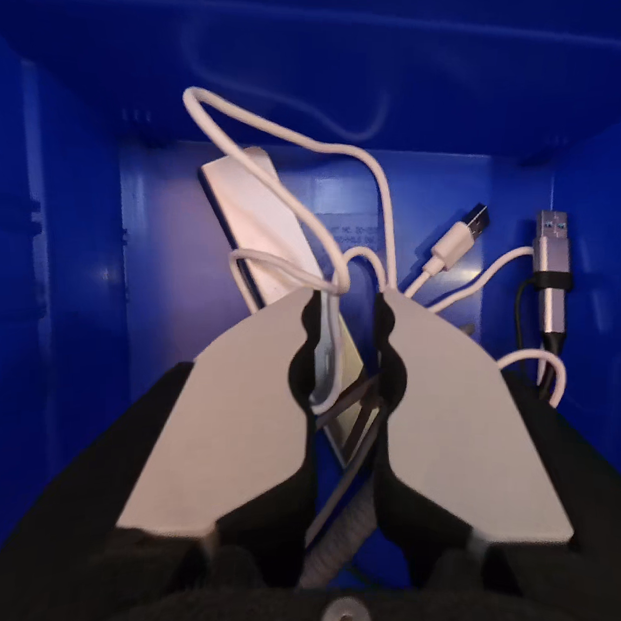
[INFO] the surface at (x=427, y=437) depth value (centimetres): 7.5
[INFO] camera range gap the surface at (x=395, y=337) over the surface at (x=409, y=456) (centimetres): 3.0
[INFO] distance from camera to the surface at (x=174, y=294) (centimetres): 18.3
